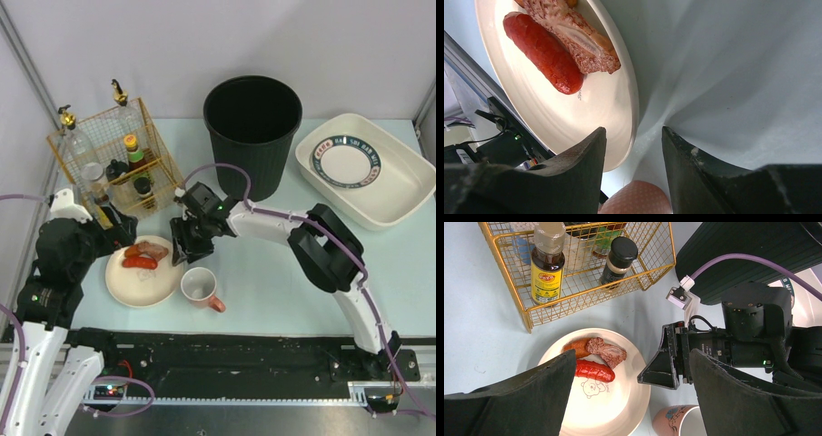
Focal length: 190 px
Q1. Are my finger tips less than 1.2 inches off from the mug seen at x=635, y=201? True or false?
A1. false

